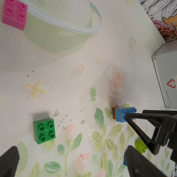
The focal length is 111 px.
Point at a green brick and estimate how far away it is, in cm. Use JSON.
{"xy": [44, 130], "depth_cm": 18.4}
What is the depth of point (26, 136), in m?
0.187
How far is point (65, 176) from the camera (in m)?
0.224
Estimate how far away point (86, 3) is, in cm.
27.7
